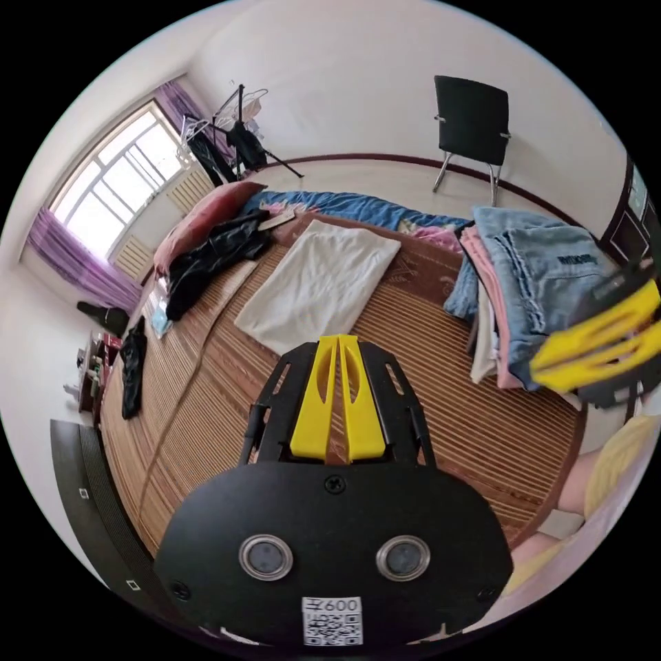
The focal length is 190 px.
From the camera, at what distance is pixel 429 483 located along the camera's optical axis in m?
0.045

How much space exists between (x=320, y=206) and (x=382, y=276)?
0.346m

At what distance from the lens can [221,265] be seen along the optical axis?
613 millimetres

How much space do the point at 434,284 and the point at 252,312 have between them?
44.8cm

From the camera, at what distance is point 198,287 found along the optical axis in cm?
63.5

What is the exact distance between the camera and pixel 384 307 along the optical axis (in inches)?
16.22

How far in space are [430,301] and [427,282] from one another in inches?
1.77

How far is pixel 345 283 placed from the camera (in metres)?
0.425

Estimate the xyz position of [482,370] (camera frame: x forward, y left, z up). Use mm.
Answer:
(254, -234, -53)

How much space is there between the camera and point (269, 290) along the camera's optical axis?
0.483m

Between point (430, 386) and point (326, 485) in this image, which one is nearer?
point (326, 485)

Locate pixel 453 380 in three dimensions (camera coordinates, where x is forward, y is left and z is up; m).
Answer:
(0.331, -0.230, -0.084)

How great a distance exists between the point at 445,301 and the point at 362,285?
0.186m

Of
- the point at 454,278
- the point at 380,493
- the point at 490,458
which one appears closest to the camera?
the point at 380,493

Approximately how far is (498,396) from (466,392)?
0.074m

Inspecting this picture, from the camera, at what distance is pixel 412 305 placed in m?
0.394

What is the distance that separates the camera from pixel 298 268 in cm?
47.2

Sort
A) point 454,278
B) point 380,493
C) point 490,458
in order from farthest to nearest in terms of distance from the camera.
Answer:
point 454,278, point 490,458, point 380,493

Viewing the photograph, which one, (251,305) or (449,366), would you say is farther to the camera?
(251,305)

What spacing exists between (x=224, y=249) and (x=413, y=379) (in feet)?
2.506

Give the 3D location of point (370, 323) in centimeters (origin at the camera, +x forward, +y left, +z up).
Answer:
(41.3, -7.5, 2.9)

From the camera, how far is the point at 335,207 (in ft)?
1.738

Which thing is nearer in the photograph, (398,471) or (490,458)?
(398,471)
